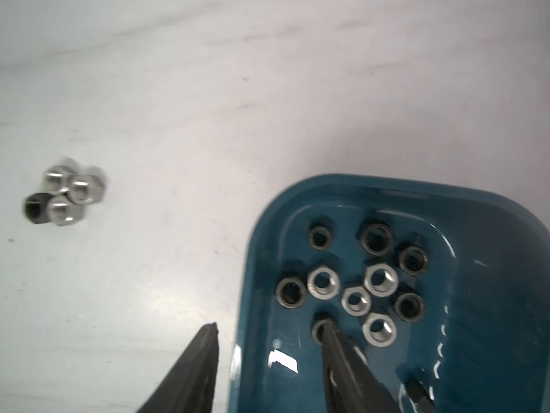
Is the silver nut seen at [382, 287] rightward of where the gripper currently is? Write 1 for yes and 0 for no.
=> 1
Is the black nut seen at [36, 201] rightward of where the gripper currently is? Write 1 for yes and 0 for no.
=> 0
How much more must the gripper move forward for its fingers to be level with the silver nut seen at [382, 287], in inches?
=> Approx. 2.7 inches.
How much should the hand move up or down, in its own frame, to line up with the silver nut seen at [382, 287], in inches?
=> Down: 1.7 inches.
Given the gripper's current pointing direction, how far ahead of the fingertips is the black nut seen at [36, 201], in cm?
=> 11.6 centimetres.
